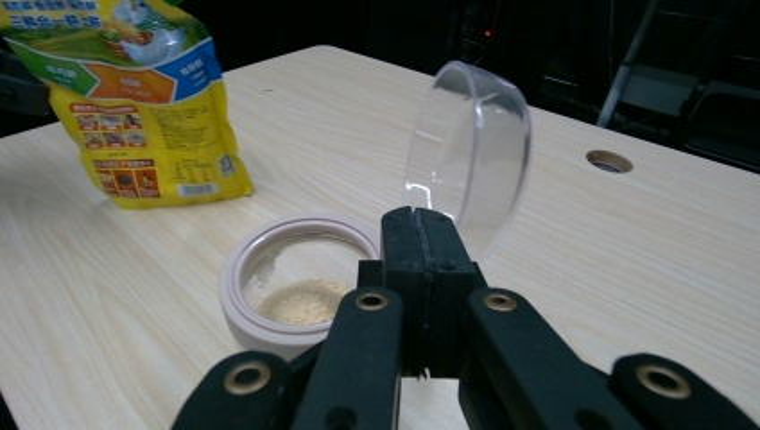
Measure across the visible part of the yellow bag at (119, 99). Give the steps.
Actual span ≈ 13.4 cm
Edges: (59, 116), (221, 72)
Span in pixels = sqrt((221 - 59)^2 + (116 - 72)^2) = 168 px
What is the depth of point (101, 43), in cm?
26.7
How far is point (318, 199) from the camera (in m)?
0.370
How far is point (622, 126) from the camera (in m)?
1.573
